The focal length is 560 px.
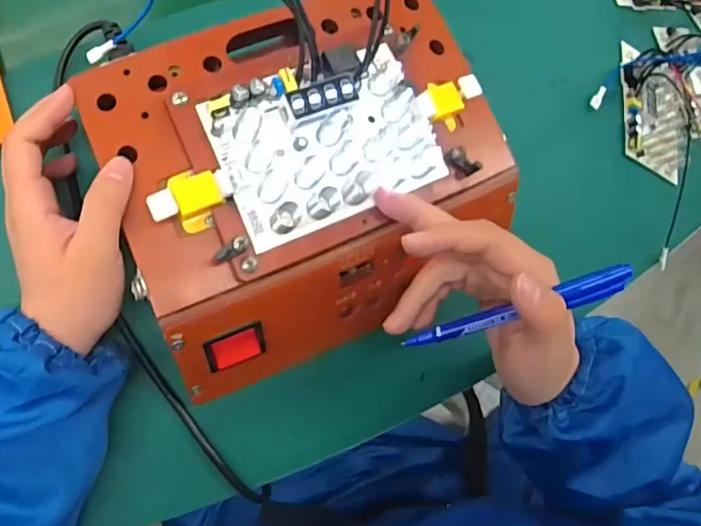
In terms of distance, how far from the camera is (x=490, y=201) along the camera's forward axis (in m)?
0.38

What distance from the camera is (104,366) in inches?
11.52

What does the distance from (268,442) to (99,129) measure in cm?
23.3

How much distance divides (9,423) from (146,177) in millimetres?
156

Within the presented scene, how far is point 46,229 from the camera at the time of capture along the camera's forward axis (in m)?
0.26

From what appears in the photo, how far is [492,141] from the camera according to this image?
1.200ft

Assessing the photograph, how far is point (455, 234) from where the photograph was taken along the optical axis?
0.29 metres

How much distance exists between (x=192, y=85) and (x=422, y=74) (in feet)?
0.49

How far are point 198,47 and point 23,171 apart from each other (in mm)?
130

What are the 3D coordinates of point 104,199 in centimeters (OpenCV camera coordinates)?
(-12.7, -3.3, 27.1)

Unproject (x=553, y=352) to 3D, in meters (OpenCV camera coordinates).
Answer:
(0.113, 0.047, 0.289)

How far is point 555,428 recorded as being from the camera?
32.1cm

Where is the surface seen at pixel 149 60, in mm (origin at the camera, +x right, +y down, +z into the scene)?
(-113, -121, 302)

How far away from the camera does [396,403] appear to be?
411 mm

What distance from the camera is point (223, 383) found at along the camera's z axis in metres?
0.34

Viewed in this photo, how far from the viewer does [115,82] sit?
292 millimetres
